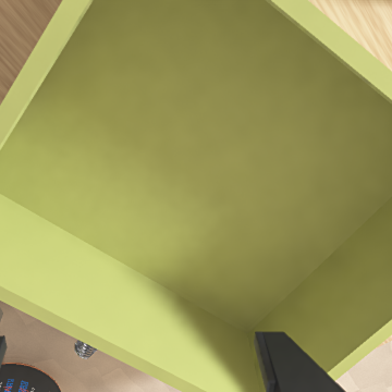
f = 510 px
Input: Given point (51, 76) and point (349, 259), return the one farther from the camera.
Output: point (349, 259)
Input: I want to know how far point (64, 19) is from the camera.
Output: roughly 7.1in
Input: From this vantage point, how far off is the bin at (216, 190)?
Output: roughly 11.7in
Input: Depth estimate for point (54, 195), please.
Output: roughly 11.4in
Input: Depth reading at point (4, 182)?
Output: roughly 11.2in
